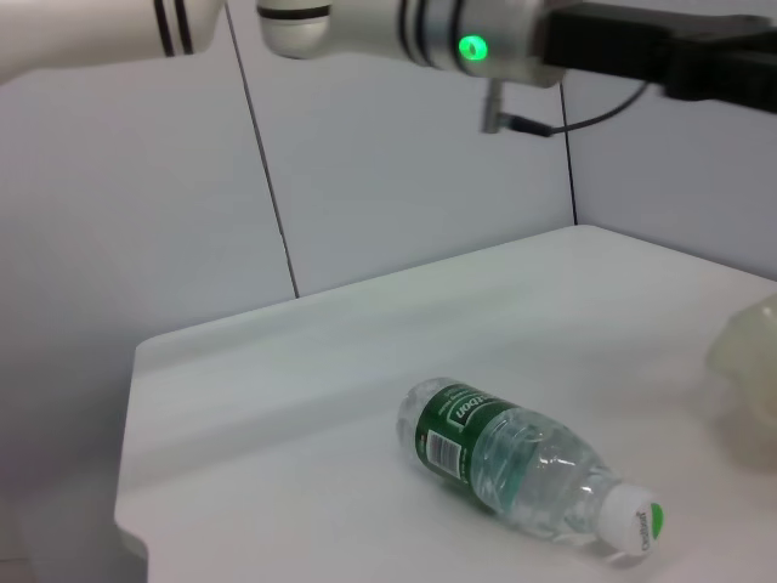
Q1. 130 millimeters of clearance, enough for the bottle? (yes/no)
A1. Yes

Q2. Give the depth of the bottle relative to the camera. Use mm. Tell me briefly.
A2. It's roughly 389 millimeters from the lens.

